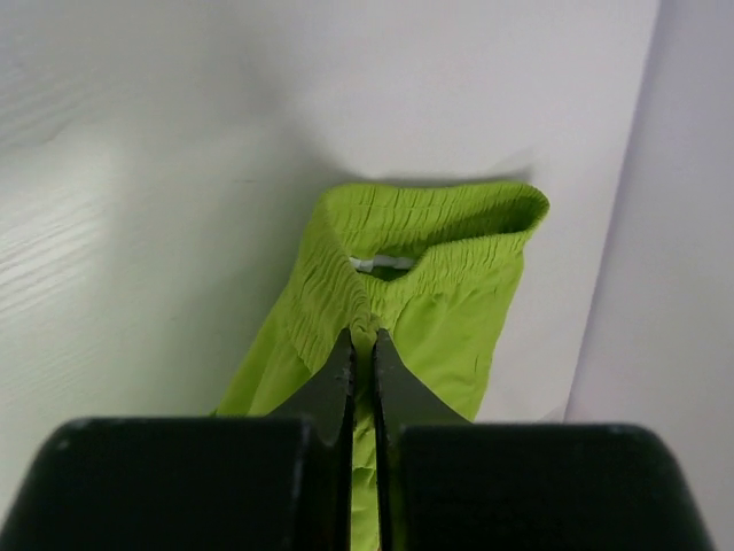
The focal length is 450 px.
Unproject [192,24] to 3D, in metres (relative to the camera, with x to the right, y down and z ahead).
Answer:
(-0.076, -0.107, 0.187)

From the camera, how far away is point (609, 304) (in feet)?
1.838

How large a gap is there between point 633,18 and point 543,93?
0.280 ft

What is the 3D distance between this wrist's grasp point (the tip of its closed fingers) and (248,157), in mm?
133

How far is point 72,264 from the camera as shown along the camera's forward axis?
0.216m

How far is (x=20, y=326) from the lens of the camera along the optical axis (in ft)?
0.717

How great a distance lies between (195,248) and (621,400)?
63.6 cm

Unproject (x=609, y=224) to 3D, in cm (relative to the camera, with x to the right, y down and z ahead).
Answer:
(25.9, -6.0, 48.8)

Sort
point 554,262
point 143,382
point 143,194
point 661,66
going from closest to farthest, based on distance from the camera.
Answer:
point 143,194, point 143,382, point 661,66, point 554,262

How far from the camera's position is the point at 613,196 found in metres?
0.453

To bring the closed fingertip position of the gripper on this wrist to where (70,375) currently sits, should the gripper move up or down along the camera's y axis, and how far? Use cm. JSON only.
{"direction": "down", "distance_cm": 3.6}

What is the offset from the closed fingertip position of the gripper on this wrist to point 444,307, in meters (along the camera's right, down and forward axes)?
(0.059, 0.005, 0.207)

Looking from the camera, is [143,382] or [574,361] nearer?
[143,382]

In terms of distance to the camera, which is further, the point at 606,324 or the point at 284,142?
the point at 606,324

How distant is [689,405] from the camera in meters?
0.527

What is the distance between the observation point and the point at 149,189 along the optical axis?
0.216m

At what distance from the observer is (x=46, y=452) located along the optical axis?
3.3 cm

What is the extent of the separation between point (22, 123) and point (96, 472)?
0.202 meters

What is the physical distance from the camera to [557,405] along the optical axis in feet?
2.498

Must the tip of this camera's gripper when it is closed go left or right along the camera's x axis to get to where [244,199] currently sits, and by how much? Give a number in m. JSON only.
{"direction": "left", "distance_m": 0.068}

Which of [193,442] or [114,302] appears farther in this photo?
[114,302]

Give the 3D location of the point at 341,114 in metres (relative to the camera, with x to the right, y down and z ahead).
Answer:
(-0.018, -0.091, 0.247)

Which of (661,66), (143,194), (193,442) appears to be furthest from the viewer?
(661,66)

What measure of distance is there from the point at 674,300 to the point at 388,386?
48.5cm

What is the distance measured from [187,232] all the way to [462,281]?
207mm

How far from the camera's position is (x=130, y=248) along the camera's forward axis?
22.7 centimetres

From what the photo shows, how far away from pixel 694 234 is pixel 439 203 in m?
0.263
